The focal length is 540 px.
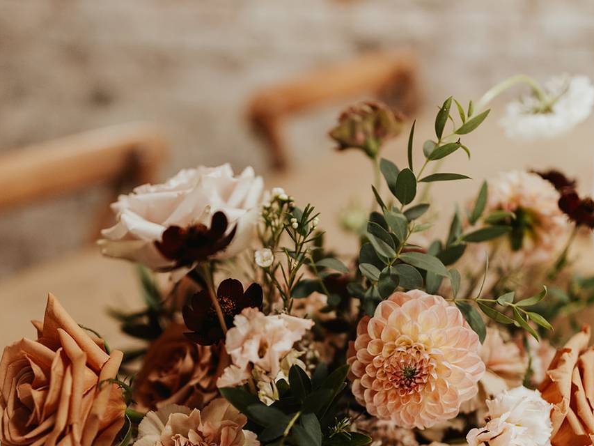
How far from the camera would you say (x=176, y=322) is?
0.61m

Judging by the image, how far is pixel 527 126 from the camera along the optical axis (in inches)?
21.8

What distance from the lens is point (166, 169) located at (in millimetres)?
2415

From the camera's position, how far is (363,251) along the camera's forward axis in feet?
1.51

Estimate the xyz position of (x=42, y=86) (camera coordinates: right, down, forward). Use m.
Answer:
(-0.98, -0.53, 2.08)

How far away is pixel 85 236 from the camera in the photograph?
7.42ft

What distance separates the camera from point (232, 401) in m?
0.39

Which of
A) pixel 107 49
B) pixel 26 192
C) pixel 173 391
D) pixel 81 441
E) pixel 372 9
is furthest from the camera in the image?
pixel 372 9

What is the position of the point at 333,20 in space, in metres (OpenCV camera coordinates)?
(0.18, -0.98, 2.63)

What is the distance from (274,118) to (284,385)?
136 cm

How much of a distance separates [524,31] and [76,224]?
2191 millimetres

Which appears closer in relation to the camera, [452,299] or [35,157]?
[452,299]

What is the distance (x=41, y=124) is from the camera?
2.11 metres

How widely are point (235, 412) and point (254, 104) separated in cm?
138

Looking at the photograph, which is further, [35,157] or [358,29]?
[358,29]

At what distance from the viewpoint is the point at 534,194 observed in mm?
559

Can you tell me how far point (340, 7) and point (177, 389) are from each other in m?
2.46

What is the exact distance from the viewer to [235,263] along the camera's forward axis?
56cm

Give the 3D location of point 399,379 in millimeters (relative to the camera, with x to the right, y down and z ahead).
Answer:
(76, 116, 401)

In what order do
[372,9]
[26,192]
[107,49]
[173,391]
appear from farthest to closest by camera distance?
[372,9] > [107,49] > [26,192] > [173,391]

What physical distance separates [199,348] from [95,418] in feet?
0.45

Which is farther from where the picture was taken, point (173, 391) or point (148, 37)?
point (148, 37)

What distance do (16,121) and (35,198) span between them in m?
0.88
